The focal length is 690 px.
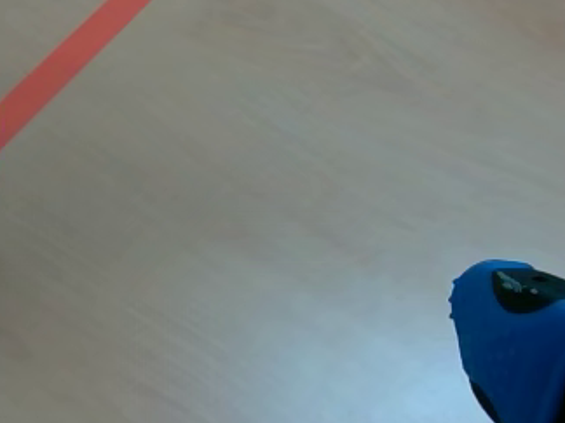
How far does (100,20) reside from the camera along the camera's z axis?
391mm

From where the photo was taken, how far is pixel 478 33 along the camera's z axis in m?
0.435

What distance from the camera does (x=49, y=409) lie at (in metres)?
0.272

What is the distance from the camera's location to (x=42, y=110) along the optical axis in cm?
35.1

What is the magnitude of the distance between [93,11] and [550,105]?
270mm

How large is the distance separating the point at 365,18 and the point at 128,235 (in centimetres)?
20.6

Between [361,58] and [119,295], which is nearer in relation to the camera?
[119,295]

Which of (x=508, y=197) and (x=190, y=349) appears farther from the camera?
(x=508, y=197)

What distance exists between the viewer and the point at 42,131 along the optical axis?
34.4 centimetres

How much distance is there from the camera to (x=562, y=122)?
408mm

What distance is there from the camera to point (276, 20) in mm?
413

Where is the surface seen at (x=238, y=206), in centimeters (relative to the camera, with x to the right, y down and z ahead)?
(-2.3, -0.2, 34.1)

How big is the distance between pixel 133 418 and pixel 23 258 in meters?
0.091

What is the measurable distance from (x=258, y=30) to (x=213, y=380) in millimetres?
213

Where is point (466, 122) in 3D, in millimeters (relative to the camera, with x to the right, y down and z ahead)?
(103, -49, 396)

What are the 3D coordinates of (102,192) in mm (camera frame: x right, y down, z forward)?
(-89, -9, 332)

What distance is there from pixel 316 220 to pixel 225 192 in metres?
0.047

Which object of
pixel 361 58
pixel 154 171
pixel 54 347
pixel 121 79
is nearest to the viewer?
pixel 54 347

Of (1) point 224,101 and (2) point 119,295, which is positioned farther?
(1) point 224,101

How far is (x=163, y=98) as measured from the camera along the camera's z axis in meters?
0.369

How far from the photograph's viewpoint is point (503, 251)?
0.353 meters

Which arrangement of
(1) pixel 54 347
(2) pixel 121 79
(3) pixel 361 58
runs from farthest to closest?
(3) pixel 361 58, (2) pixel 121 79, (1) pixel 54 347

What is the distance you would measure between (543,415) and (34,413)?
233mm
